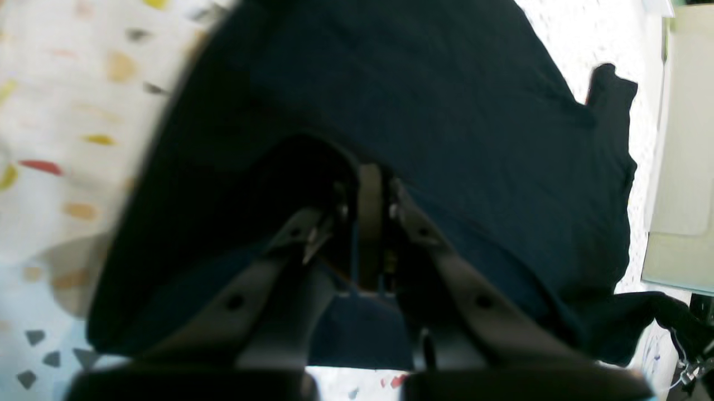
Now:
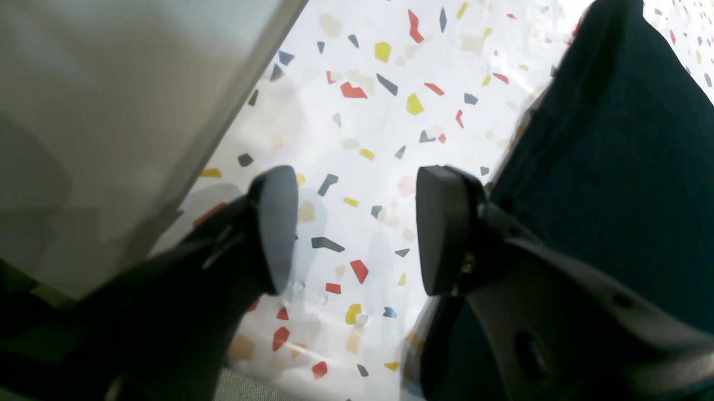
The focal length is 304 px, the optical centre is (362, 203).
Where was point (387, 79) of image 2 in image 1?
out of view
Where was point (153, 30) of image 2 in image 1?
out of view
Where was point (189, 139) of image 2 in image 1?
out of view
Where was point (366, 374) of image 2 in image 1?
out of view
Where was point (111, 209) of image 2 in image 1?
out of view
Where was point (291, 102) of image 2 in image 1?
out of view
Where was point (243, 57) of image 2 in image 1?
out of view
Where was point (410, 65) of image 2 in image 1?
out of view
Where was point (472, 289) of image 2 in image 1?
on the gripper
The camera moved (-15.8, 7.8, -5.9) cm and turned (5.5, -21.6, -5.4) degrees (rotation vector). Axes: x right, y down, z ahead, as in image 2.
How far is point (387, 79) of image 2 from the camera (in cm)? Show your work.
Match in image 1: out of view, so can't triangulate
Estimated depth ≈ 18.7 cm
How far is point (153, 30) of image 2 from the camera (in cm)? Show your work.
Match in image 1: out of view, so can't triangulate
Estimated depth ≈ 15.6 cm
